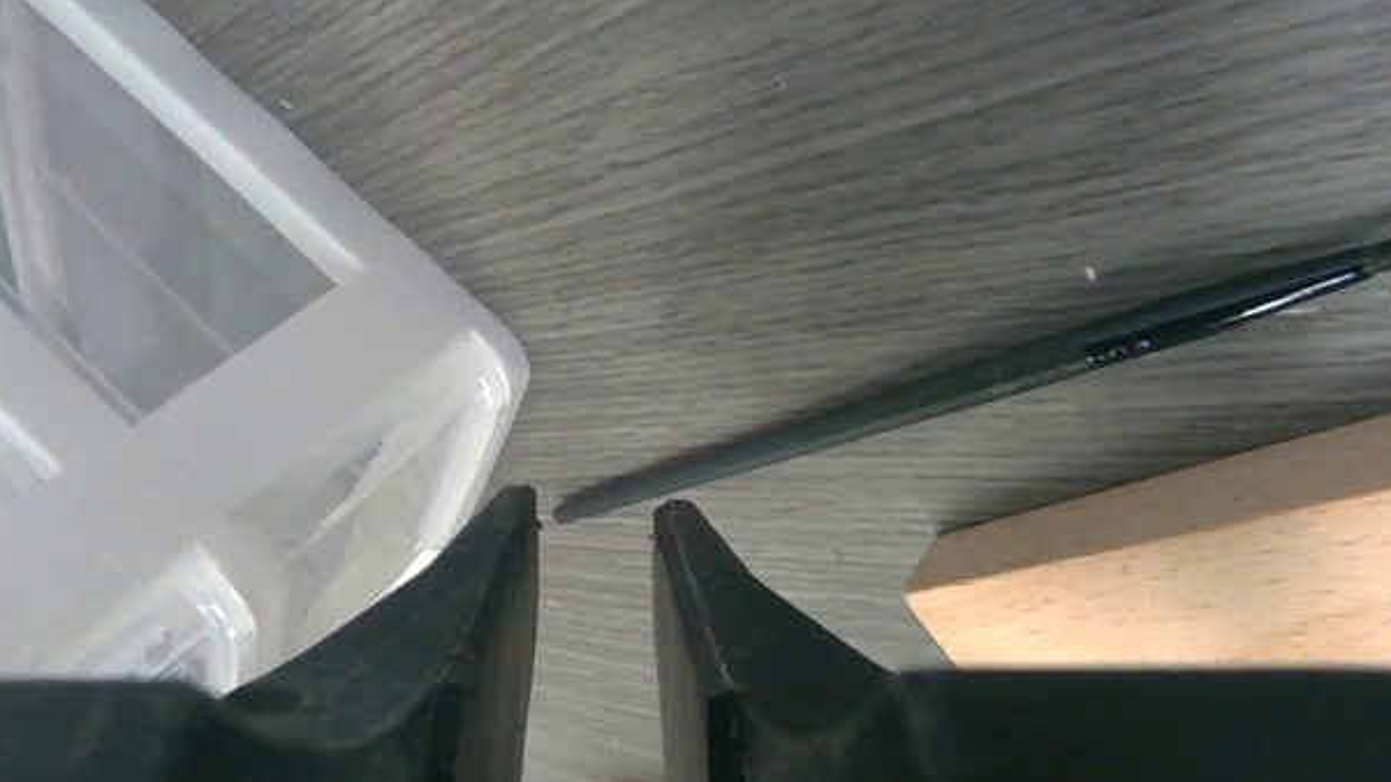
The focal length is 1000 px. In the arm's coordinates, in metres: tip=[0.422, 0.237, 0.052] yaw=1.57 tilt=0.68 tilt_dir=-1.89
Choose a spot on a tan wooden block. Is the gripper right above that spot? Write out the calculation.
Tan wooden block: pixel (1375, 542)
Spot straight below the gripper: (724, 394)
Error right in the image ≈ 0.087 m
Error up in the image ≈ 0.029 m (measured parallel to the ground, though from here the point appears below the landing spot)
Image right, in the arm's axes = (cos(yaw), sin(yaw)) = (cos(1.57), sin(1.57)) = (0.001, 1.000)
Image up, in the arm's axes = (-sin(yaw), cos(yaw)) = (-1.000, 0.001)
Move = error right * image right + error up * image up = 0.087 * (0.001, 1.000) + 0.029 * (-1.000, 0.001) = (-0.029, 0.087) m
New position = tip + move = (0.422, 0.237) + (-0.029, 0.087) = (0.393, 0.324) m
Distance to move = sqrt((-0.029)^2 + 0.087^2) = 0.092 m
Lined up (within 0.02 m)? 0.092 >= 0.02, so no
